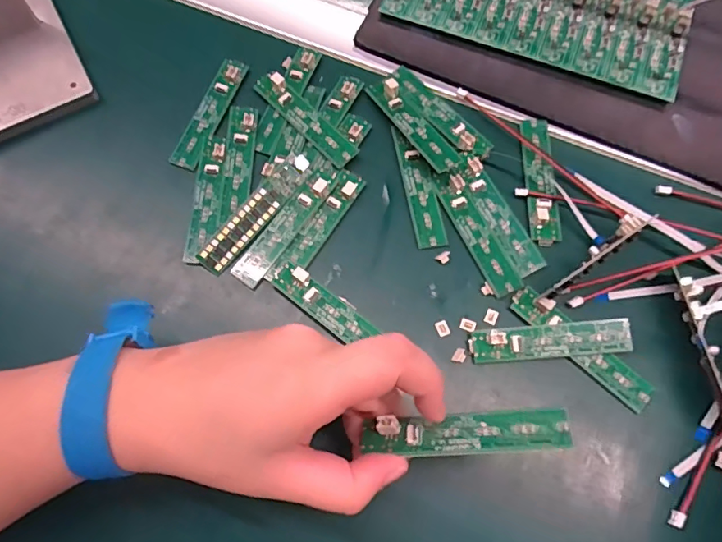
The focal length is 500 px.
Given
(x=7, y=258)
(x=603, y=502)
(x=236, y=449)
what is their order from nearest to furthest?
(x=236, y=449), (x=603, y=502), (x=7, y=258)

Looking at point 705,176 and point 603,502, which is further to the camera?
point 705,176

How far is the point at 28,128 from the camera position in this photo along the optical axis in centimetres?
30.2

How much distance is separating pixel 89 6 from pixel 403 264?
0.899 ft

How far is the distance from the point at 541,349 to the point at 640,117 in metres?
0.17

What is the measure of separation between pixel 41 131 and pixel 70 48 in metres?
0.06

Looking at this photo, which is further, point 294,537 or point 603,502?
point 603,502

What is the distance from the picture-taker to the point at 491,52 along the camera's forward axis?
333mm

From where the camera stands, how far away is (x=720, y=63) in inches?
13.20

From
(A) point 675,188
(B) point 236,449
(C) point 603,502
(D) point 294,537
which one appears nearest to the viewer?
(B) point 236,449

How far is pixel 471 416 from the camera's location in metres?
0.21

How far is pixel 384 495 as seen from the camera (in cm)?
24.7

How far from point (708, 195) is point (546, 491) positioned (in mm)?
202

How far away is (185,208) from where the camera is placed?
0.29 meters

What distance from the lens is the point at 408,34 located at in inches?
13.25

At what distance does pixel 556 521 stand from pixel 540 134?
8.70 inches

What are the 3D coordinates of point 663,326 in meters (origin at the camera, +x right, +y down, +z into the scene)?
(0.166, 0.031, 0.285)

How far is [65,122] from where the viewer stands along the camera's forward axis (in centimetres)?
30.5

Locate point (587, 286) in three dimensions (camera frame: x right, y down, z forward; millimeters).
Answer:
(125, 8, 284)

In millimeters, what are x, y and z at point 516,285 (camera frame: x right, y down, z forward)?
(87, 8, 287)

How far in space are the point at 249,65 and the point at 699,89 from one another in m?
0.29

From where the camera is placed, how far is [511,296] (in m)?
0.28

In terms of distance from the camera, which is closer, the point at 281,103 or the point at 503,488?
the point at 503,488
